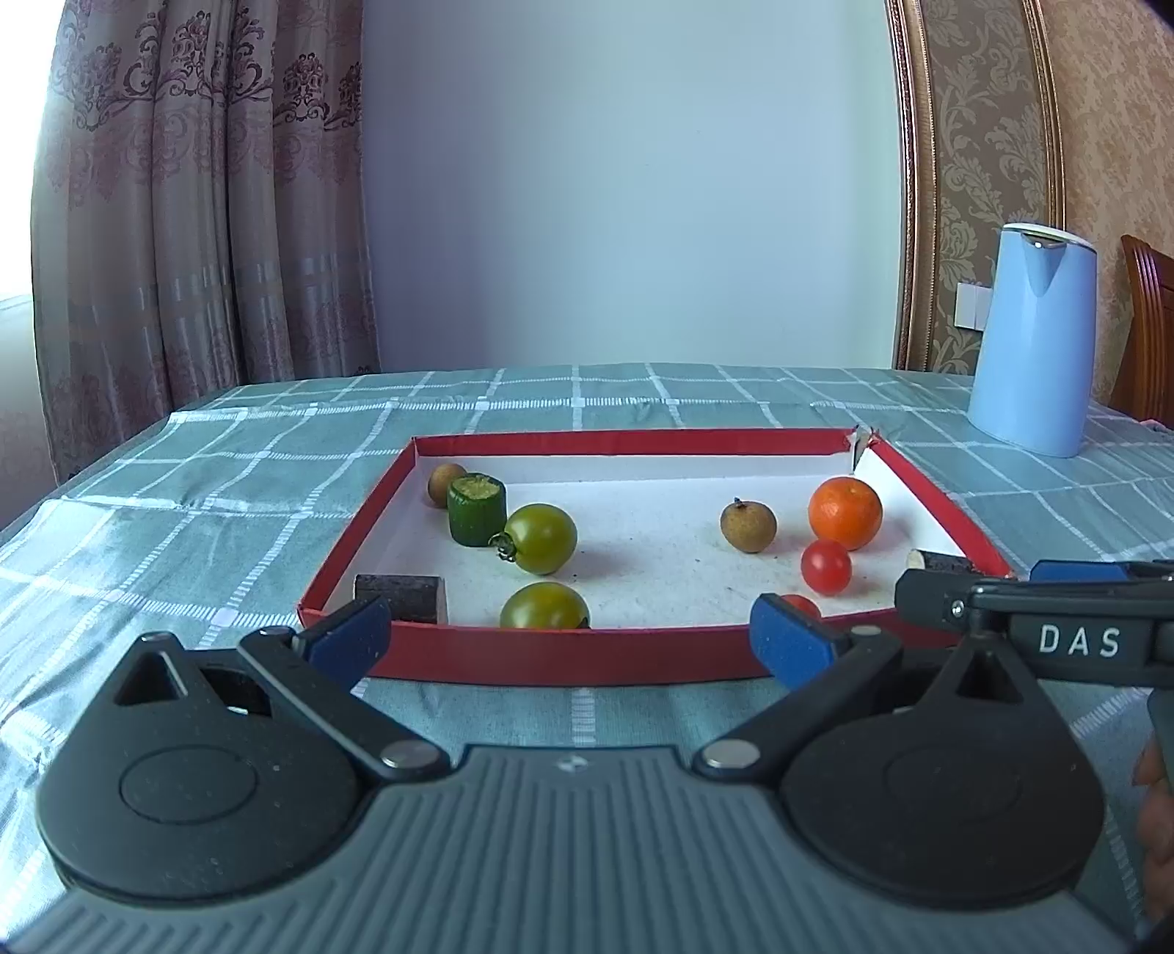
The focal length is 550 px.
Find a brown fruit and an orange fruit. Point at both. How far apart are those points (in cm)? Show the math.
Brown fruit: at (748, 525), depth ≈ 27.0 cm
Orange fruit: at (845, 511), depth ≈ 26.7 cm
Gap across the image ≈ 5.6 cm
Depth gap = 27.0 - 26.7 = 0.3 cm
Straight-line distance = sqrt(gap across the image^2 + depth gap^2) = sqrt(5.6^2 + 0.3^2) = 5.6 cm
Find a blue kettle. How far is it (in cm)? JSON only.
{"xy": [1033, 376], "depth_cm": 39.4}
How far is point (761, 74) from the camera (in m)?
0.871
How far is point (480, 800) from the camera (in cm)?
5.3
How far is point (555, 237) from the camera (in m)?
1.120
